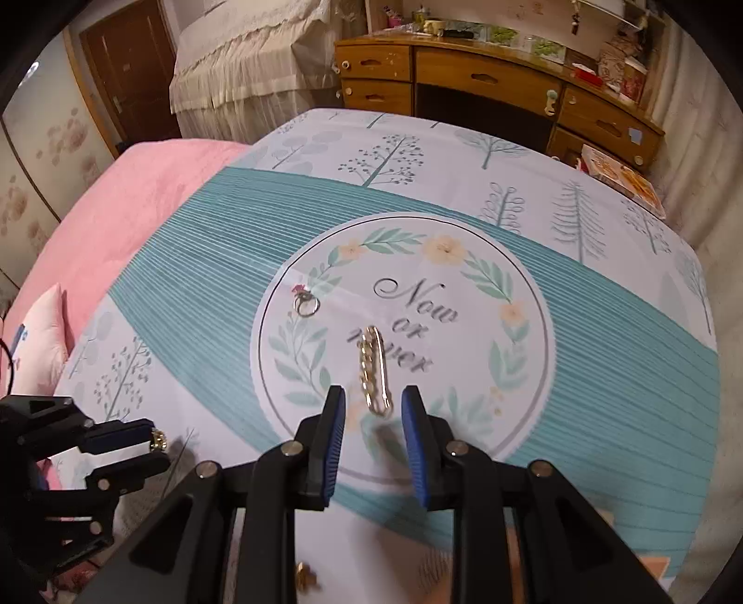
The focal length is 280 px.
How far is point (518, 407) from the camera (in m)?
0.15
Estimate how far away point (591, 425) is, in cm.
13.2
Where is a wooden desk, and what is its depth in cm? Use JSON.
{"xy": [488, 88], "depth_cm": 61.9}
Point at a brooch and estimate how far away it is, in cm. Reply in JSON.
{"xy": [159, 439], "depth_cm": 13.0}
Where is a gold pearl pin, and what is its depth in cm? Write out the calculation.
Pixel: (374, 370)
Endpoints: (366, 327), (380, 416)
Size in the image = sqrt((380 - 366)**2 + (416 - 327)**2) = 90 px
Actual size ~ 5.6 cm
Depth = focal length * actual size / size in the image = 280 * 5.6 / 90 = 17.4 cm
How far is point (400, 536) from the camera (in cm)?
11.9
